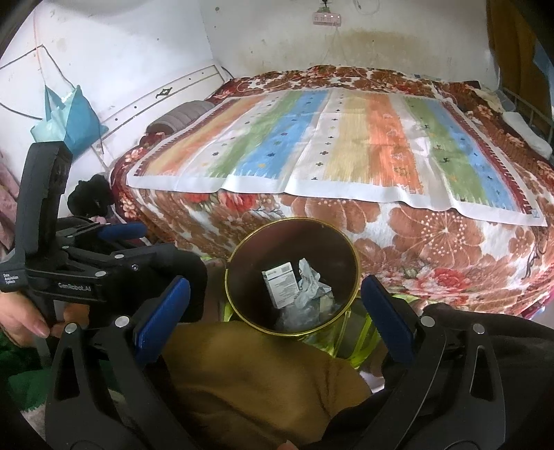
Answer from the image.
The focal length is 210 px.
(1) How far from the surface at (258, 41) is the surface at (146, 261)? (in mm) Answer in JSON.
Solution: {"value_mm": 1706}
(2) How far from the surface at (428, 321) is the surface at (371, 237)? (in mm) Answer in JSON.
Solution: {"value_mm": 343}
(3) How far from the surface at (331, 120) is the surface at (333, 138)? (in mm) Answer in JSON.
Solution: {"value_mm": 137}
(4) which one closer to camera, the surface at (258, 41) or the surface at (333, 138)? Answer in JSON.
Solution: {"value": "surface at (333, 138)"}
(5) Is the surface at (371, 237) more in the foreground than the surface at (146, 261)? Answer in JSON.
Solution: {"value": false}
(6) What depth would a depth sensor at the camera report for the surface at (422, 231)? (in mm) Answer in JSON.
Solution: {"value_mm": 331}
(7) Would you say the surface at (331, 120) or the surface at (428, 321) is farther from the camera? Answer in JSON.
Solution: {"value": "surface at (331, 120)"}
